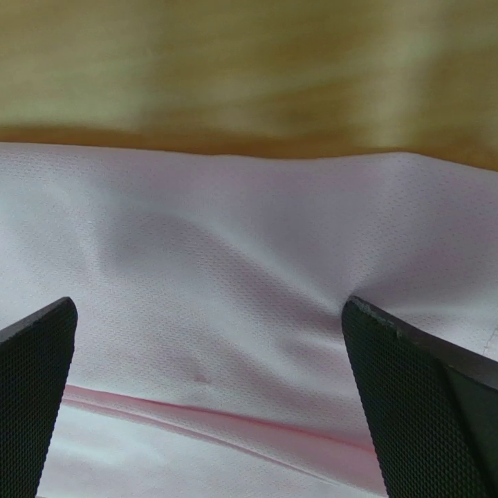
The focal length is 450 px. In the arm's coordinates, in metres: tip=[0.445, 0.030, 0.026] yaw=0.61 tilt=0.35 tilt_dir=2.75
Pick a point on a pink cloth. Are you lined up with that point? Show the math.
Pink cloth: at (213, 270)
Spot straight below the gripper: (212, 295)
Offset right in the image ≈ 0.000 m
Offset up in the image ≈ 0.011 m
Image right, in the arm's axes = (cos(yaw), sin(yaw)) = (cos(0.61), sin(0.61)) = (0.820, 0.573)
Image up, in the arm's axes = (-sin(yaw), cos(yaw)) = (-0.573, 0.820)
Move = offset right · image right + offset up · image up = 0.000 · (0.820, 0.573) + 0.011 · (-0.573, 0.820) = (-0.006, 0.009) m
Goal = tip + move = (0.445, 0.030) + (-0.006, 0.009) = (0.439, 0.039) m
Length of the move = √((-0.006)² + 0.009²) = 0.011 m
Lined up (within 0.02 m)? 0.011 < 0.02, so yes
